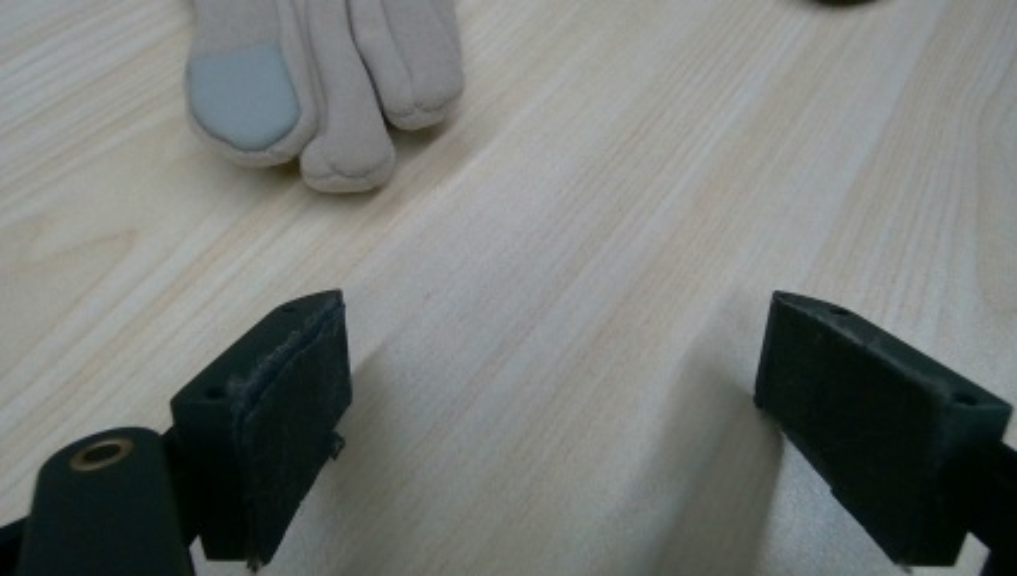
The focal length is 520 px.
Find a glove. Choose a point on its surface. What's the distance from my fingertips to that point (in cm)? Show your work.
Where the fingertips would meet: pixel (553, 322), depth ≈ 11.4 cm
Glove: pixel (305, 66), depth ≈ 12.4 cm
Forward = object depth - fingertip depth = 12.4 - 11.4 = 1.0 cm
Right of the fingertips ≈ -5.8 cm
Down from the fingertips ≈ -6.1 cm
Straight-line distance = √(forward² + right² + down²) = √(1.0² + (-5.8)² + (-6.1)²) = 8.5 cm
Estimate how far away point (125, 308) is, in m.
0.112
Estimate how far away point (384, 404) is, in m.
0.103
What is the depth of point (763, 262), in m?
0.118
